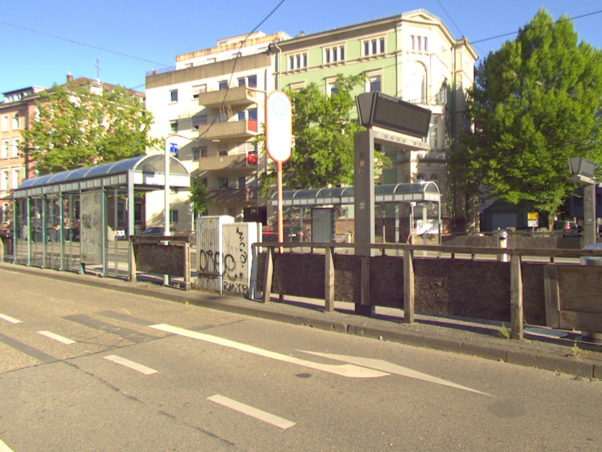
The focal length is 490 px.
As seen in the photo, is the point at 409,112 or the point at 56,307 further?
the point at 56,307

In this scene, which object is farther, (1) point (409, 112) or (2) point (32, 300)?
(2) point (32, 300)

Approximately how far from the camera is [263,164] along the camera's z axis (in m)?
41.4

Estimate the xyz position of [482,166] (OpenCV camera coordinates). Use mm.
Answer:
(13531, -4328, 35636)

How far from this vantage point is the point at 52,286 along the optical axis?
1241 cm

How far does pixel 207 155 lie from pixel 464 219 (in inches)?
905

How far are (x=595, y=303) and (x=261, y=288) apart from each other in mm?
5322

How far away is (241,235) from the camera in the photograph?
29.1 ft

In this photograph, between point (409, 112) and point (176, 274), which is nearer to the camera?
point (409, 112)

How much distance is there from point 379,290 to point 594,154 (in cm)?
2631

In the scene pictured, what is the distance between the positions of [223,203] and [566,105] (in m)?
26.5

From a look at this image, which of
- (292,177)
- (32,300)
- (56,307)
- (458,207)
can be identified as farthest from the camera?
(458,207)

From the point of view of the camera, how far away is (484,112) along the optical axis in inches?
1242

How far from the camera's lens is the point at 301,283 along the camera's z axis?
7873 mm

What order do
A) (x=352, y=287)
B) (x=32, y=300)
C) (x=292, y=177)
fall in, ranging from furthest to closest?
(x=292, y=177)
(x=32, y=300)
(x=352, y=287)

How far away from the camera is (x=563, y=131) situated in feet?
88.7

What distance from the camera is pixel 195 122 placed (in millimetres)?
45465

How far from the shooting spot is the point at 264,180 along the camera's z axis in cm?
3446

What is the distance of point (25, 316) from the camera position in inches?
329

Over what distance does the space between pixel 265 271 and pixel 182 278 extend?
2.51 metres

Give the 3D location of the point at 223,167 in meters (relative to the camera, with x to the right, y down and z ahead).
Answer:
(-6.50, -4.82, 41.71)

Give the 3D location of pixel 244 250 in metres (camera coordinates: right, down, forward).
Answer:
(-0.99, 0.42, 8.85)

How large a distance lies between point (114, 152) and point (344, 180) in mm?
23714
